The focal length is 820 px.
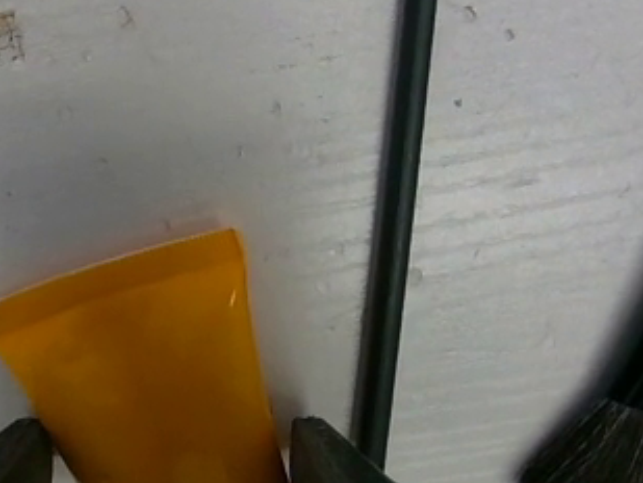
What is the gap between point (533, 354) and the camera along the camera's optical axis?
0.153 metres

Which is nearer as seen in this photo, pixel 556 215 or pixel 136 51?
pixel 136 51

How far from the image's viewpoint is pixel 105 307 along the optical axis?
12.2 cm

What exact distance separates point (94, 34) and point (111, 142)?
0.63 inches

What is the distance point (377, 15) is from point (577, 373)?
2.98 inches

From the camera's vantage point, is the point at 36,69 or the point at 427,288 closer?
the point at 36,69

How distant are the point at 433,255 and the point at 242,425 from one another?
4.3cm

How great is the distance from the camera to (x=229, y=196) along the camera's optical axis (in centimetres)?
13.2

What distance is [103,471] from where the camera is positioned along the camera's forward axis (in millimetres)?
131

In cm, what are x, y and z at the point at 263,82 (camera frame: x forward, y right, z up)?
(12.6, -0.9, 2.4)

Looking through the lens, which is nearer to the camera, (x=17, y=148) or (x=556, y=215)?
(x=17, y=148)

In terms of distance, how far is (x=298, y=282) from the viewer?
13.9 cm

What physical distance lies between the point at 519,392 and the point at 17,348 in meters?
0.091

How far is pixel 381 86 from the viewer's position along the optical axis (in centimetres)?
13.0

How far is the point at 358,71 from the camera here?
12.8cm

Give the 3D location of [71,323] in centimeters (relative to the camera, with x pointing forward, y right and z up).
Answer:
(12.2, -3.9, -1.3)

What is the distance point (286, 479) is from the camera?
146 millimetres
